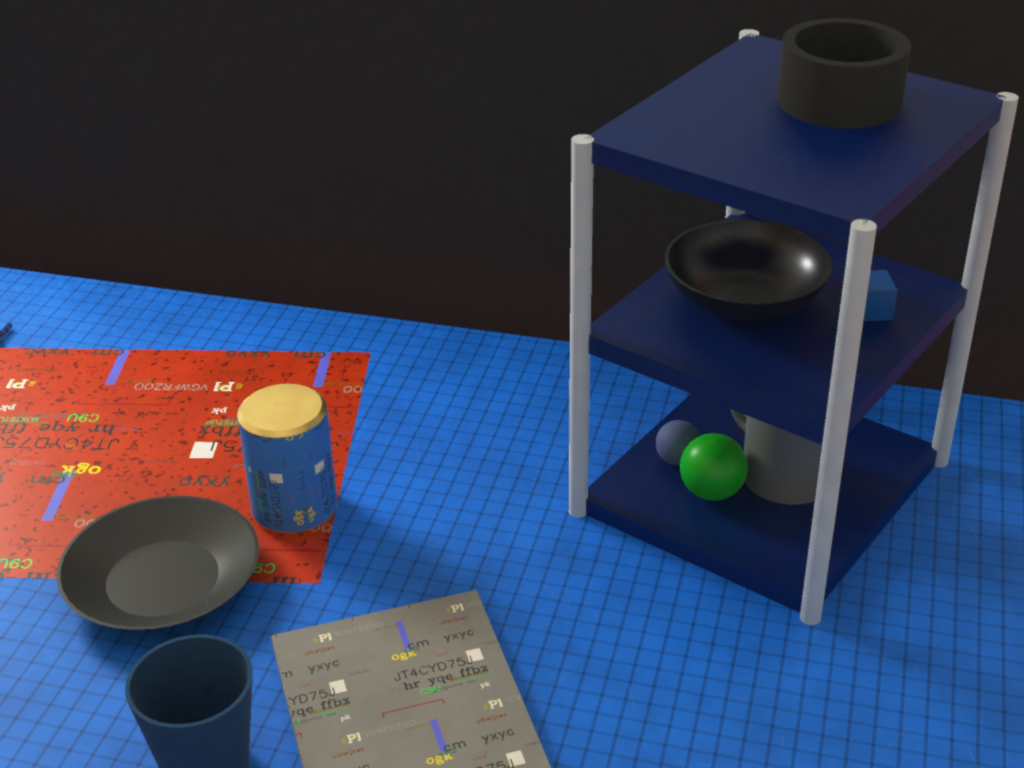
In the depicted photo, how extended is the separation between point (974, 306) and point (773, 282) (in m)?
0.168

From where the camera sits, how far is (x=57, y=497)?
51.76 inches

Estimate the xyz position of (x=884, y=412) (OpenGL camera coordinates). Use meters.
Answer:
(0.350, -0.027, -1.399)

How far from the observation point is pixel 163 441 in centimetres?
137.9

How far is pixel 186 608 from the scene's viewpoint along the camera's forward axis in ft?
3.907

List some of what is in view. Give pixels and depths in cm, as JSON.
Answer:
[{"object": "plate", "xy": [157, 562], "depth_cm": 123.6}]

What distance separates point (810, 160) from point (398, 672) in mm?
483

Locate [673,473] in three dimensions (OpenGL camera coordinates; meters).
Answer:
(0.141, -0.078, -1.301)

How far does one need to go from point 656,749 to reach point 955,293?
1.479 feet

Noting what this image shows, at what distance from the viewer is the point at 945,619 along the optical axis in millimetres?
1173

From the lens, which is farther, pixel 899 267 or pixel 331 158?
pixel 331 158

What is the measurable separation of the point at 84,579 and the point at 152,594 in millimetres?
57

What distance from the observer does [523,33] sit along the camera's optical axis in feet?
4.724

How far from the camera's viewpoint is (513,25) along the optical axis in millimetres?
1438

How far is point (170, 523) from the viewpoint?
126.6 cm

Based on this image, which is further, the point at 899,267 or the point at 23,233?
the point at 23,233

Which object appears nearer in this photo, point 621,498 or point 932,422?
point 621,498

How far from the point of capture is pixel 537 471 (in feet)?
4.378
